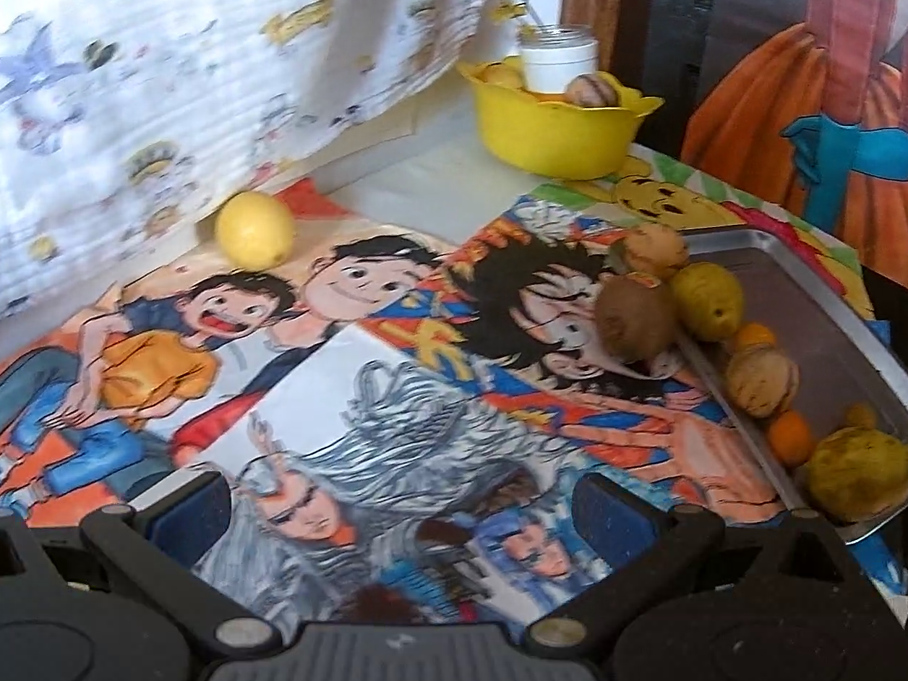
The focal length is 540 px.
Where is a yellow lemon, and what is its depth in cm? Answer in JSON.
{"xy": [254, 225], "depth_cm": 35.1}
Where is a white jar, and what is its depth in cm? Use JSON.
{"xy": [559, 52], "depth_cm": 44.7}
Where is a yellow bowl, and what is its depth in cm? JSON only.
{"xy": [559, 140], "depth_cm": 47.8}
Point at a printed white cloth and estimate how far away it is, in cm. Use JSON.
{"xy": [73, 45], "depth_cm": 19.8}
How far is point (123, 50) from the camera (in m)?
0.221
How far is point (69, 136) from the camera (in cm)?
22.3
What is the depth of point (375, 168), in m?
0.524
